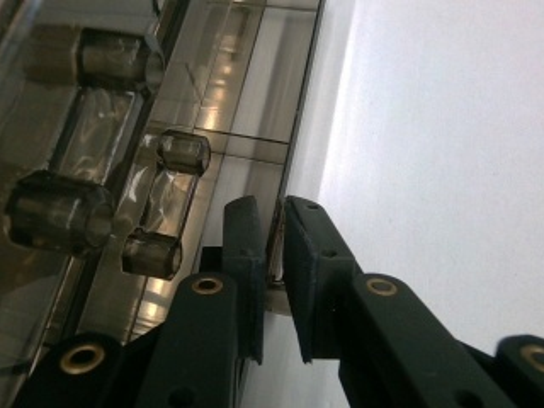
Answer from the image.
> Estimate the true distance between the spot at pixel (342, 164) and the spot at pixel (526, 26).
roughly 4 inches
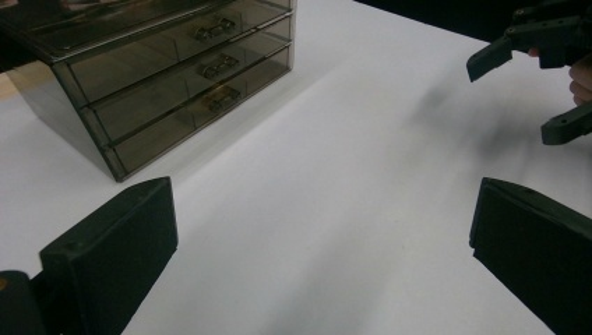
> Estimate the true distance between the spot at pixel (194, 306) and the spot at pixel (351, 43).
roughly 15 inches
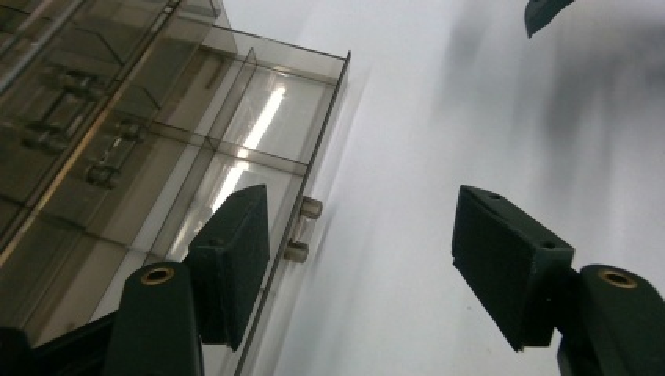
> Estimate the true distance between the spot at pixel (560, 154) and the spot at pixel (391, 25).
roughly 6 inches
